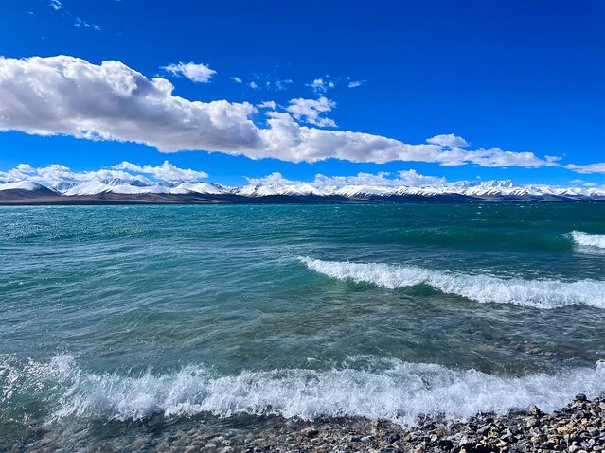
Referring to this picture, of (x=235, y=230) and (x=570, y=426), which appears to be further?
(x=235, y=230)

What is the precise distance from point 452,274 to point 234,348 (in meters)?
13.6

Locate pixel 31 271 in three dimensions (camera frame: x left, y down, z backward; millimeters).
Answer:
(16644, 2812, -21617)

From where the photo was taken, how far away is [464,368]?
8979mm

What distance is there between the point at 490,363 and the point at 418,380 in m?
2.28

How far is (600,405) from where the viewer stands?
7126 millimetres

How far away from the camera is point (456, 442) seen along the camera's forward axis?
6.07m

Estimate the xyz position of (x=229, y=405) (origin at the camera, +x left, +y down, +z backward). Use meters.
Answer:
(1.59, 3.92, -7.69)

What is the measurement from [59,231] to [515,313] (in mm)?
54190

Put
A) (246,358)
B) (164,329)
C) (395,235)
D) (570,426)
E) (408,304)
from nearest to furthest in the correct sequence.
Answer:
(570,426)
(246,358)
(164,329)
(408,304)
(395,235)

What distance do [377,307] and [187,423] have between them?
8.88 metres

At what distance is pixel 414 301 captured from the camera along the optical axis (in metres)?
15.0

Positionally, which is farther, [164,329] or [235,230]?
[235,230]

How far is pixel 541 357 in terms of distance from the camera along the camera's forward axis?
947cm

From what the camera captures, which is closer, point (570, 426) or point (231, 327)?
point (570, 426)

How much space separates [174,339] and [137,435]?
440 centimetres

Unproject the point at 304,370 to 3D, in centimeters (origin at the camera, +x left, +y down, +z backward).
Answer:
(-5, 368, -898)

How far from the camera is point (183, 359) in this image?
9.71m

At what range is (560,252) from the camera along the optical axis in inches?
1109

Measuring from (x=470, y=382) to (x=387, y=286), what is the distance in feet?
31.0

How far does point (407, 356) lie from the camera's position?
31.9 feet

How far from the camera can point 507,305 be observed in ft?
46.4

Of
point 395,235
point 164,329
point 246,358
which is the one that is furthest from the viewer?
point 395,235
